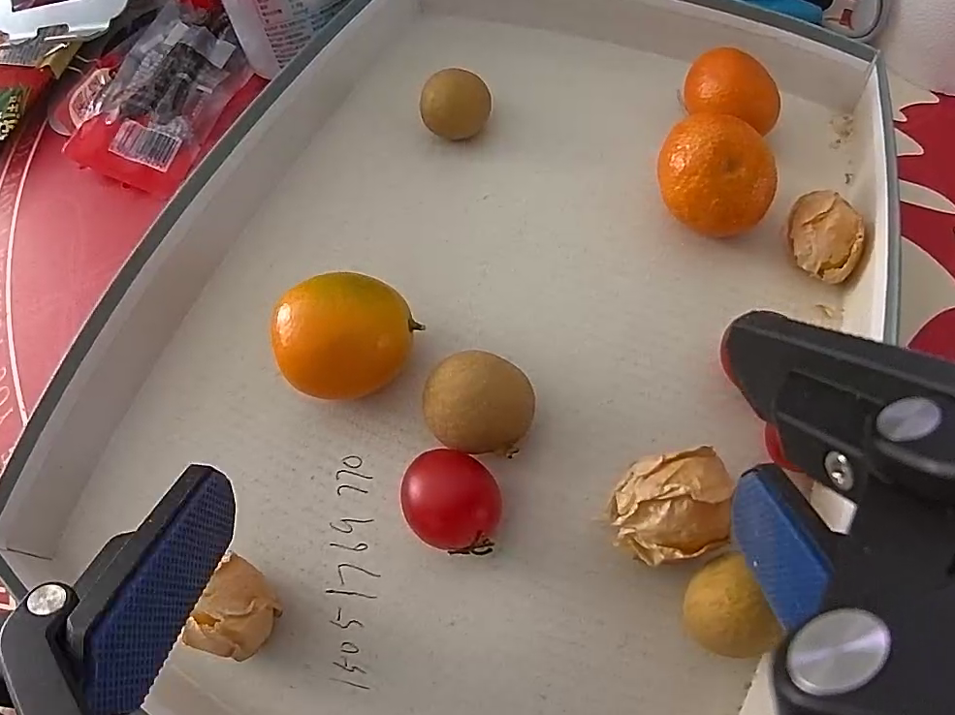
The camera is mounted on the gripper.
- front-most of the tray seen at (536, 708), the tall paper roll: the tray
- the small red tomato seen at (450, 498) distance from viewpoint: 13 cm
